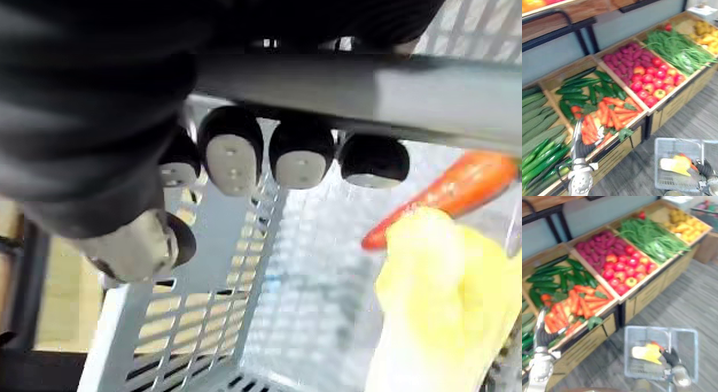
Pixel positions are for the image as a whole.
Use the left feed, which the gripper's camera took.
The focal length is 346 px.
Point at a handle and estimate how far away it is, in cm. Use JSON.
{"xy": [452, 104], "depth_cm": 6.9}
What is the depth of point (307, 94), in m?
0.079
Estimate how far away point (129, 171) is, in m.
0.062
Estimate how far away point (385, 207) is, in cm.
30.8
